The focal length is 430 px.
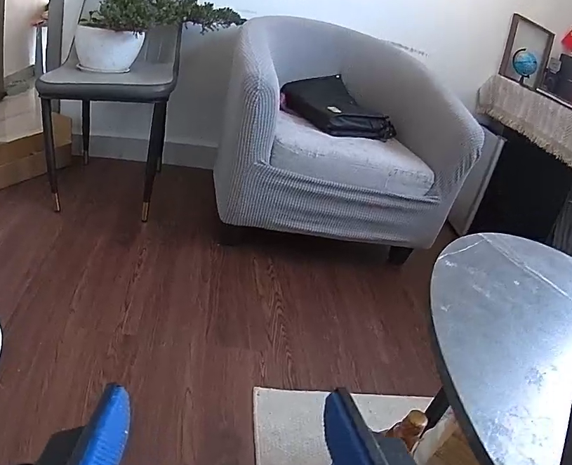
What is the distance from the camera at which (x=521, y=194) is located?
5.271ft

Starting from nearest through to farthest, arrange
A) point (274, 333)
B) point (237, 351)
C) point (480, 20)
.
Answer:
point (237, 351), point (274, 333), point (480, 20)

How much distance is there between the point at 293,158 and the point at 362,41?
0.683 m

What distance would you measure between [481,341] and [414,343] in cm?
84.5

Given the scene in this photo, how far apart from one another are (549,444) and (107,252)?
1.126m

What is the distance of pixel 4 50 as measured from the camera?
2.081 m

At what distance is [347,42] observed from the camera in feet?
4.746

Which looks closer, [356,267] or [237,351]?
[237,351]

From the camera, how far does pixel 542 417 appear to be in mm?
241

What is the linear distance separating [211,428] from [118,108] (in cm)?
129.4

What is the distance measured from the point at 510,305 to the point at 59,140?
160.3 cm

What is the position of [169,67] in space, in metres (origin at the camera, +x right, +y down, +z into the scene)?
(-0.367, -0.559, 1.326)

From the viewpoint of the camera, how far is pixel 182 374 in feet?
2.730

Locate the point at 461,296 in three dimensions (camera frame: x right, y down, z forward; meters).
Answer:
(0.151, 0.050, 0.344)

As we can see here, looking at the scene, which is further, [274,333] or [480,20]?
[480,20]

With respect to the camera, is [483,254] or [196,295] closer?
[483,254]

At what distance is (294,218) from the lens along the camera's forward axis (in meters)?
1.178

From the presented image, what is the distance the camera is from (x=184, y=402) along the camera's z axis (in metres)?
0.774

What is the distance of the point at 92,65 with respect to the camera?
1157mm

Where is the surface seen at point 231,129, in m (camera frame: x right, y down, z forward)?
(-0.135, -0.270, 1.099)

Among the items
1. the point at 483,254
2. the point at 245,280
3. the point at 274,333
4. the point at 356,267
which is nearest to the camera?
the point at 483,254

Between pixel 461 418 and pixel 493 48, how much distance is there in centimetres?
180.2

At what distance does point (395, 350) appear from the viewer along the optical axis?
1048mm
